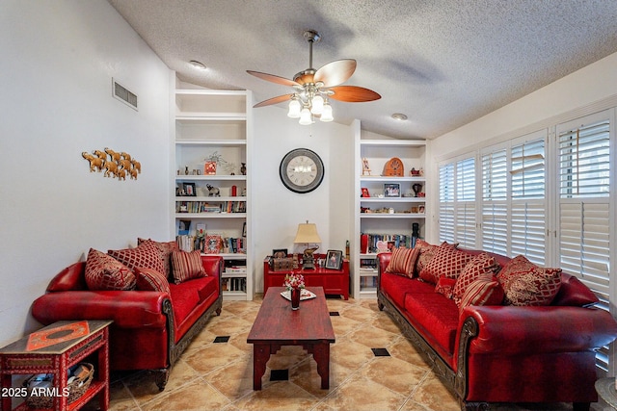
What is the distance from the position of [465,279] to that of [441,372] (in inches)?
32.2

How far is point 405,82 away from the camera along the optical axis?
9.96 ft

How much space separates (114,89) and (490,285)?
148 inches

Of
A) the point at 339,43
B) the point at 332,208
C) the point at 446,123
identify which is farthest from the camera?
the point at 332,208

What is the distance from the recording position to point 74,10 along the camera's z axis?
244cm

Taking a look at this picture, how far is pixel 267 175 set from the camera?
4828 millimetres

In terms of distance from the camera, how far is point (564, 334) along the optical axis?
1777 millimetres

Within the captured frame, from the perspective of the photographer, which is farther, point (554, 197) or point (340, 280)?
point (340, 280)

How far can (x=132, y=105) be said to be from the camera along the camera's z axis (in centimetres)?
328

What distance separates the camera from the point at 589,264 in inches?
83.8

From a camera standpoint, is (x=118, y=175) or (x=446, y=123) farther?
(x=446, y=123)

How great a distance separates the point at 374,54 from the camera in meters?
2.66

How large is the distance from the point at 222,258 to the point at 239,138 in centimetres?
193

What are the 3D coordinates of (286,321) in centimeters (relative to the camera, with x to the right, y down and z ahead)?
(-18, 95, 240)

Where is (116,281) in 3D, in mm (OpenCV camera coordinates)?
(-1497, 593, 2275)

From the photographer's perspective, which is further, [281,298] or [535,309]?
[281,298]

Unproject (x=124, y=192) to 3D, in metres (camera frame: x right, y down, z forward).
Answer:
(-1.96, -0.14, 3.12)

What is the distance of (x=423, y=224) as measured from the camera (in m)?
4.84

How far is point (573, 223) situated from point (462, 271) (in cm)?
91

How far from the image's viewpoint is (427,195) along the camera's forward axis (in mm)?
4672

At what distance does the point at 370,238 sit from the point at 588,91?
3.14m

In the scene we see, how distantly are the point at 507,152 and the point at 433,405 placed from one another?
2.45 m

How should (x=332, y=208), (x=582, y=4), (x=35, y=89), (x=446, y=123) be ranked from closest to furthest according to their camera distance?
(x=582, y=4)
(x=35, y=89)
(x=446, y=123)
(x=332, y=208)
